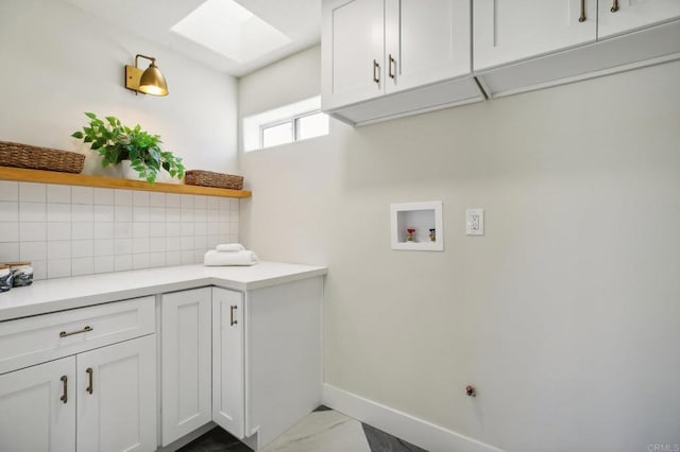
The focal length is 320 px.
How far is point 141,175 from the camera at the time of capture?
1891 mm

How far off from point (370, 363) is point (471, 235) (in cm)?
95

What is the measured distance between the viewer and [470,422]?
60.3 inches

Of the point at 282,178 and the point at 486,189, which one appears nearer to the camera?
the point at 486,189

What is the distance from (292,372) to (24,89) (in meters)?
2.08

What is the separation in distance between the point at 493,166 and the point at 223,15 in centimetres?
207

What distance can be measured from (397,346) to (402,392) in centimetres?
25

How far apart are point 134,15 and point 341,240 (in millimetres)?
1818

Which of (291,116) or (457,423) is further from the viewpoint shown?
(291,116)

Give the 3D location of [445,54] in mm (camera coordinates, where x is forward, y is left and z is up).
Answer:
(1311, -436, 708)

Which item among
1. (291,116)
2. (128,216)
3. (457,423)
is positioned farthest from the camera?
(291,116)

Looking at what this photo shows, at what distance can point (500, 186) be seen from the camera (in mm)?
1458

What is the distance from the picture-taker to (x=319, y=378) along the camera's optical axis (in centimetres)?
205

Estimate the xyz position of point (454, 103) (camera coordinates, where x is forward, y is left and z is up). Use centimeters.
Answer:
(156, -56, 60)

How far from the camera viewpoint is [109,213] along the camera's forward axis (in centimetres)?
194

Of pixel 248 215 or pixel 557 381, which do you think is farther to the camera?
pixel 248 215

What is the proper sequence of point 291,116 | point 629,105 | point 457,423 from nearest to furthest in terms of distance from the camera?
1. point 629,105
2. point 457,423
3. point 291,116

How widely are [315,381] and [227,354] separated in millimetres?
632

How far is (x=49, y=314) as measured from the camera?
1230mm

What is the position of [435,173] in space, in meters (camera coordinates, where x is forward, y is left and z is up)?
(1.64, -0.49, 0.27)

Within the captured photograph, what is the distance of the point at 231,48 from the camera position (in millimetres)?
2289

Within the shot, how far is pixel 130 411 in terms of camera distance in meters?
1.44

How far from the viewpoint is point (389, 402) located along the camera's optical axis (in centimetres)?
179
